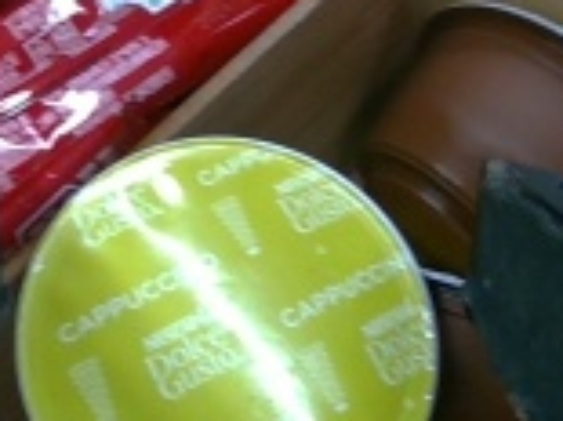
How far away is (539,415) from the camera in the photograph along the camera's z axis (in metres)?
0.09

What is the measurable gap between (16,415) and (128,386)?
0.123 feet

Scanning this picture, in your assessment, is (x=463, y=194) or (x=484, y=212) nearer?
(x=484, y=212)

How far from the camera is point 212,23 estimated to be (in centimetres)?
13.1

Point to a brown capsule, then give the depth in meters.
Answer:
[528, 110], 0.125 meters

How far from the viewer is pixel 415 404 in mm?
102

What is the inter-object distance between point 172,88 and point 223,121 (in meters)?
0.01

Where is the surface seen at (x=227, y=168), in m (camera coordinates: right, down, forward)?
(-0.008, -0.006, 0.108)

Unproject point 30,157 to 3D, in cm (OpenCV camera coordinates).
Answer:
(-3.8, -0.8, 11.4)

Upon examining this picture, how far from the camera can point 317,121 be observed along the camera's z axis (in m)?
0.14

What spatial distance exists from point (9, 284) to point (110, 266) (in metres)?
0.01

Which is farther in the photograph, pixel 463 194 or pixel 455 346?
pixel 463 194

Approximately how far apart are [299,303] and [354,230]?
13 millimetres

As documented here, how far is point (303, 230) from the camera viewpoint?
4.18 inches

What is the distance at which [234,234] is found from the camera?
0.341 feet

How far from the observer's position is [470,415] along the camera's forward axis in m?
0.11

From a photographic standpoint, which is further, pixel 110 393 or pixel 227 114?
pixel 227 114

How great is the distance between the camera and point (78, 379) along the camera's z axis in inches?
3.74

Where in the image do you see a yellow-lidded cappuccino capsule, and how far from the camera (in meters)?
(227, 342), 0.099 meters
